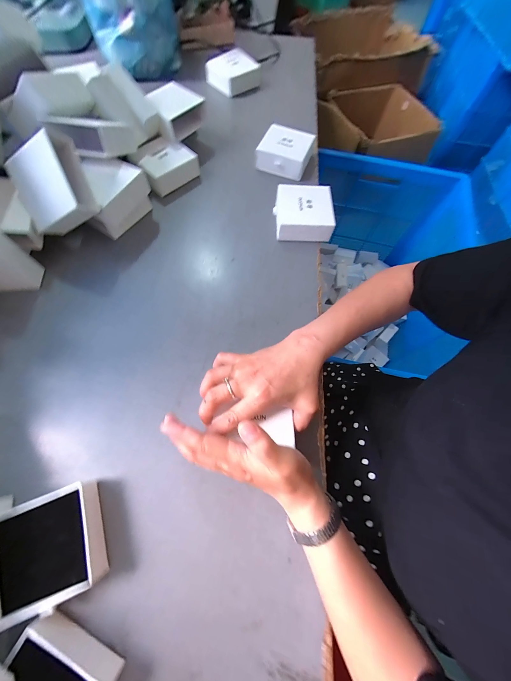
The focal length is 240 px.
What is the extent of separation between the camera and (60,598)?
0.729ft

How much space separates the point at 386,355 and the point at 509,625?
102.1 centimetres

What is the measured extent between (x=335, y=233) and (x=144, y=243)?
1035mm

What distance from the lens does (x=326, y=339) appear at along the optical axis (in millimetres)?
282

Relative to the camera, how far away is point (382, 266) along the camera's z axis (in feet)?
4.171

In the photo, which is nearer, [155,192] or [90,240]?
[90,240]

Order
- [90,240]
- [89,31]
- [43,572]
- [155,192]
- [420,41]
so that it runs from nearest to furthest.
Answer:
[43,572] < [90,240] < [155,192] < [89,31] < [420,41]

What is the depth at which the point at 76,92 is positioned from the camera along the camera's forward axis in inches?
15.20

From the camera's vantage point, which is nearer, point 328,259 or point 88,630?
point 88,630

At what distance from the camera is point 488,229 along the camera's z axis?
142.3 centimetres

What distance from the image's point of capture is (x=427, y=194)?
0.930 meters

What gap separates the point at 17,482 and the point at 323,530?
1.123 feet

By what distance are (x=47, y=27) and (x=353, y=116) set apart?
5.953 feet

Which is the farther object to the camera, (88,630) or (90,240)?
(90,240)

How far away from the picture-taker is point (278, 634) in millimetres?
240

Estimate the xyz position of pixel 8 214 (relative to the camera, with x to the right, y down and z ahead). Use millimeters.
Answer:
(-337, -172, 334)

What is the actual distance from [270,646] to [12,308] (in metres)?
0.525

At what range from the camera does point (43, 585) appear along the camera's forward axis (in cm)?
22.8

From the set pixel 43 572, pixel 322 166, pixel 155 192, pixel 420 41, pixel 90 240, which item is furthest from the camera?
pixel 420 41

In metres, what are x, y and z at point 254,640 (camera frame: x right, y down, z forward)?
(-0.001, 0.291, 0.237)

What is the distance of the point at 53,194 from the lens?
1.060ft

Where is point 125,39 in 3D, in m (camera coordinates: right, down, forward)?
(-0.294, -0.679, 0.551)

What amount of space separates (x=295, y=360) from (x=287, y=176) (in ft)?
1.383
